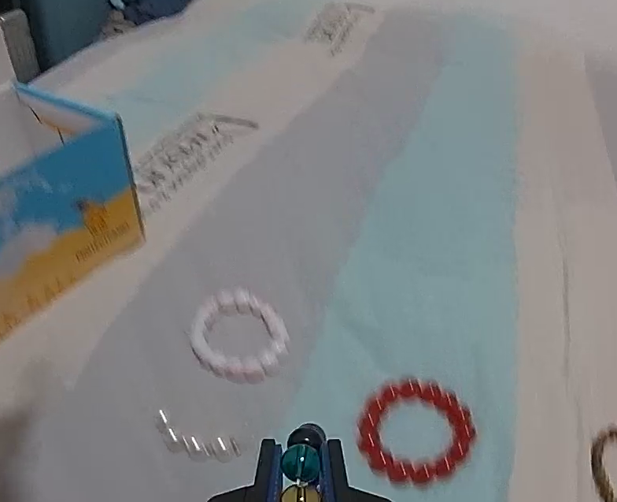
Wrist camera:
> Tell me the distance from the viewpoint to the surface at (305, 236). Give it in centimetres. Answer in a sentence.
From where the picture was taken, the surface at (305, 236) is about 43.0 centimetres away.
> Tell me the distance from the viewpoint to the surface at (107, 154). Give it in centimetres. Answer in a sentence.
From where the picture was taken, the surface at (107, 154) is about 34.4 centimetres away.
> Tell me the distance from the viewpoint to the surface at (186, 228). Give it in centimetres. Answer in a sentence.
From where the picture was taken, the surface at (186, 228) is about 43.1 centimetres away.
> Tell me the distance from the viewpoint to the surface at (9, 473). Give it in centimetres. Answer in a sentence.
From where the picture was taken, the surface at (9, 473) is about 23.9 centimetres away.
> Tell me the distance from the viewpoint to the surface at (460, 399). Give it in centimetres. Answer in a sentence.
From where the picture was taken, the surface at (460, 399) is about 29.9 centimetres away.
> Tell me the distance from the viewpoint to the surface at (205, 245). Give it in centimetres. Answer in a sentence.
From where the picture was taken, the surface at (205, 245) is about 41.3 centimetres away.
